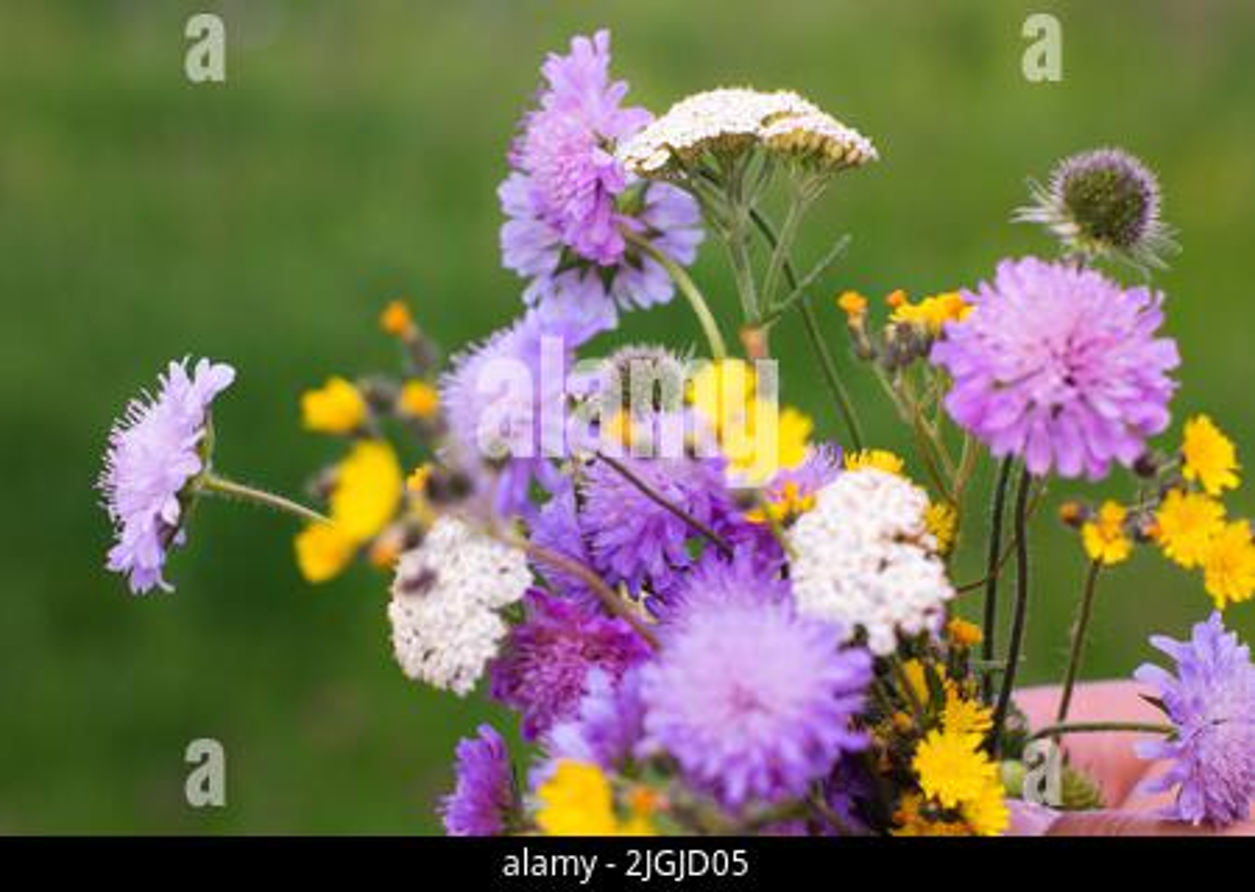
Please tell me whether the spiky flower bud at (1103, 207) or the yellow wildflower at (587, 804) is farther from the camera. Use a full sentence.
Between the spiky flower bud at (1103, 207) and the yellow wildflower at (587, 804), the greater distance from the camera belongs to the spiky flower bud.
Let me know the depth of the green stem at (1019, 609). [inches] Round it. Use a full sentence.
From the lens, the green stem at (1019, 609) is about 17 inches away.
What's the range from the camera to the white yarrow flower cluster at (740, 129), in inches? Round it. Use a full sentence.
The white yarrow flower cluster at (740, 129) has a depth from the camera of 17 inches.
Distance from the spiky flower bud at (1103, 207) to the yellow wildflower at (587, 804), in inches? Round it. Use a full sentence.
Between the yellow wildflower at (587, 804) and the spiky flower bud at (1103, 207), the distance is 5 inches.
Can you tell how far pixel (790, 623) is from the camera, in inches? Round it. Use a full sentence.
In camera coordinates, pixel (790, 623) has a depth of 16 inches.
What's the z-distance of pixel (553, 391) from the camera, in inches? Round it. Use a full sentence.
In this image, the depth of pixel (553, 391) is roughly 16 inches.
